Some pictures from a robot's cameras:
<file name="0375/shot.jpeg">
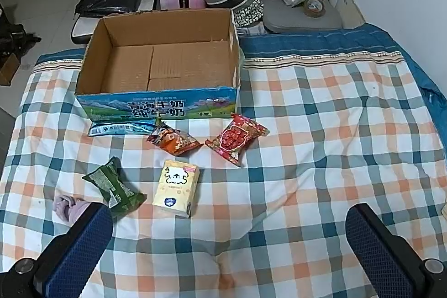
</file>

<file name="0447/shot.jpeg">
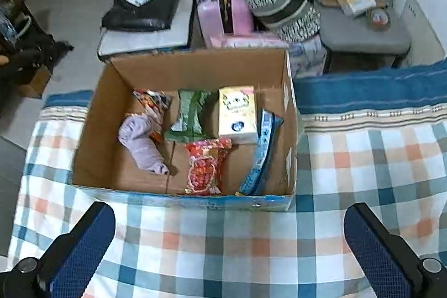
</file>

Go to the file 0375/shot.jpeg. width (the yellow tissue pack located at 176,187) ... 70 mm
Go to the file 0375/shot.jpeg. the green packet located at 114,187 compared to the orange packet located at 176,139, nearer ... The green packet
